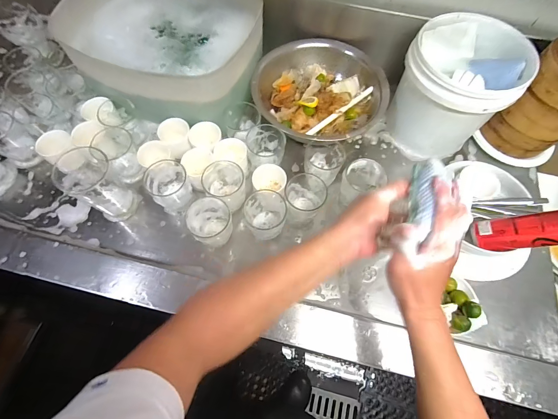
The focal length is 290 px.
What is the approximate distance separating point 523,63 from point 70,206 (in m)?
0.919

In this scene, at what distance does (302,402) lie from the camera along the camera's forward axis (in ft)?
3.820

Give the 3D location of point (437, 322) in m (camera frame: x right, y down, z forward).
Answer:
(0.180, 0.128, 0.328)

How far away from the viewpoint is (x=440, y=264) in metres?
0.322

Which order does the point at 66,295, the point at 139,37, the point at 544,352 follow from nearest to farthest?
the point at 544,352
the point at 139,37
the point at 66,295

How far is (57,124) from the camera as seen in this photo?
0.653 metres

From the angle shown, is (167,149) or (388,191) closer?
(388,191)

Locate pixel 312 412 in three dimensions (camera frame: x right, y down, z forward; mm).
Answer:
(135, 821, 1167)

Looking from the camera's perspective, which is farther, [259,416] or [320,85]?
[259,416]

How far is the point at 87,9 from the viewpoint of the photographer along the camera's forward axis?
0.584m

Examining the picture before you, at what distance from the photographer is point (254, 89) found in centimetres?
61.4

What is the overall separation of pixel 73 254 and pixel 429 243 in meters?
0.599

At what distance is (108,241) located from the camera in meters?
0.574

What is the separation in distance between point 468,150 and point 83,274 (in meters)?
0.858

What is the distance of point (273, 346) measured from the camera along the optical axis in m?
1.242

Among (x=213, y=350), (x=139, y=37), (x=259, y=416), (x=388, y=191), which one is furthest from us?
(x=259, y=416)

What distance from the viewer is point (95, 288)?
51.8 cm

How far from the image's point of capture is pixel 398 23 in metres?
0.700

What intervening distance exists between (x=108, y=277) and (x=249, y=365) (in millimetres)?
884

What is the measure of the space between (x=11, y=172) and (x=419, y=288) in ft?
2.624

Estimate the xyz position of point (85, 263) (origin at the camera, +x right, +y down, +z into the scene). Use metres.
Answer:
(-0.360, 0.101, 0.537)

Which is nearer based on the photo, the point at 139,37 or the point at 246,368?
the point at 139,37

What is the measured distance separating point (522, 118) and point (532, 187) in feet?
0.588
